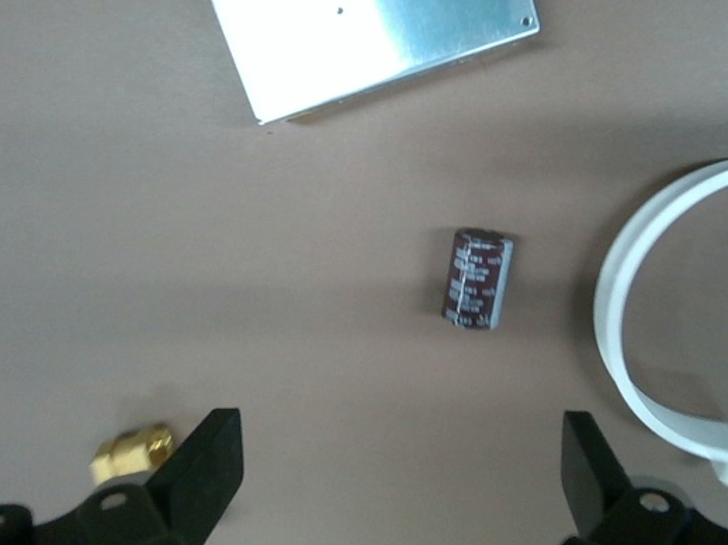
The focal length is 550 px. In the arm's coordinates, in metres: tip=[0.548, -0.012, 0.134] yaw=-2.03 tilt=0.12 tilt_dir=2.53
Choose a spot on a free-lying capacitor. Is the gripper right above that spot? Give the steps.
Free-lying capacitor: pixel (477, 278)
Where the gripper would land: (421, 294)
Offset right in the picture ≈ 0.029 m
Offset up in the picture ≈ 0.018 m
Picture right, in the arm's axes = (cos(yaw), sin(yaw)) = (cos(-2.03), sin(-2.03)) = (-0.443, -0.896)
Picture up, in the arm's axes = (-sin(yaw), cos(yaw)) = (0.896, -0.443)
Move = offset right · picture right + offset up · picture up = 0.029 · (-0.443, -0.896) + 0.018 · (0.896, -0.443) = (0.003, -0.034) m
Target = tip + move = (0.548, -0.012) + (0.003, -0.034) = (0.551, -0.046) m
Length of the move = √(0.003² + (-0.034)²) = 0.034 m
Lined up (within 0.02 m)? 0.034 ≥ 0.02, so no
